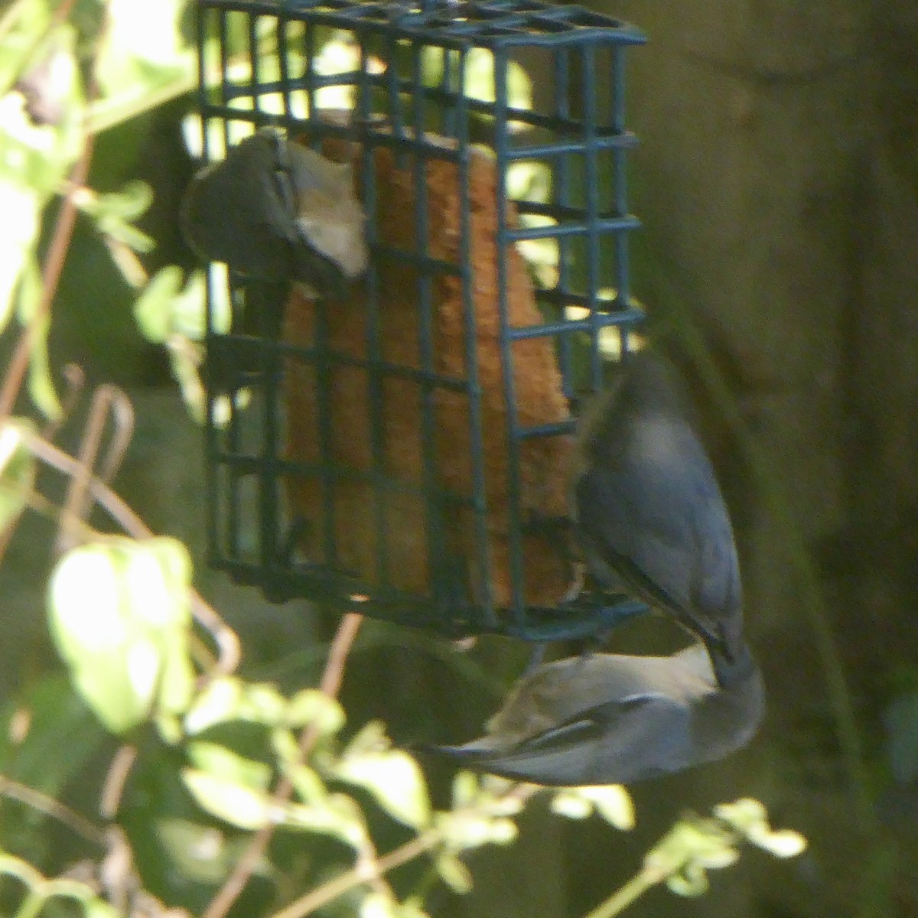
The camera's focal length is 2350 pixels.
So how far away from us is the nuthatch on cage bottom seen at 618,717 in this picture (centimeters)? Reply in plain English.
It's 60 cm away.
Please identify which of the thin branch seen at 91,451 and the orange suet block is nearest the camera. Reply in plain English.
The orange suet block, it seems.
Looking at the nuthatch on cage bottom seen at 618,717, how wide is it (centimeters)? Reply in plain English.
Close to 3 cm.
Calculate the distance from the pygmy nuthatch seen at 657,506 to the orange suet block seen at 445,401. (in centimeters) Reply in plain English.
My estimate is 6 cm.
Tell me the actual length of the orange suet block. (in centimeters) Reply in plain English.
Roughly 11 cm at its longest.
how wide is the pygmy nuthatch seen at 657,506, more than 8 cm? Write 1 for yes and 0 for no.
0
